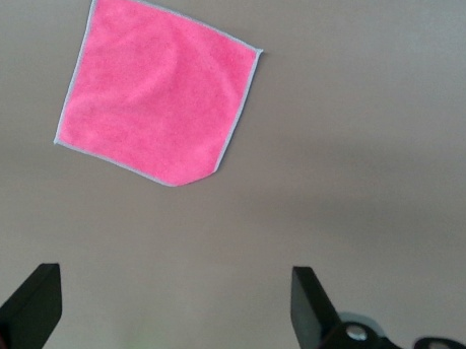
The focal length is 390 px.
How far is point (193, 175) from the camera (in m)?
0.583
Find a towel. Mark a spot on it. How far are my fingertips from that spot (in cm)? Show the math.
Where the fingertips would meet: pixel (179, 274), depth ≈ 16.4 cm
Towel: pixel (158, 88), depth ≈ 55.4 cm
Ahead = object depth − fingertip depth = 55.4 − 16.4 = 39.0 cm
Right of the fingertips ≈ -5.5 cm
Down from the fingertips ≈ -12.0 cm
Total distance = √(ahead² + right² + down²) = √(39.0² + (-5.5)² + (-12.0)²) = 41.2 cm
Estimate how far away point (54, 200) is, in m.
0.599
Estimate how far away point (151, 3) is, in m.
0.528
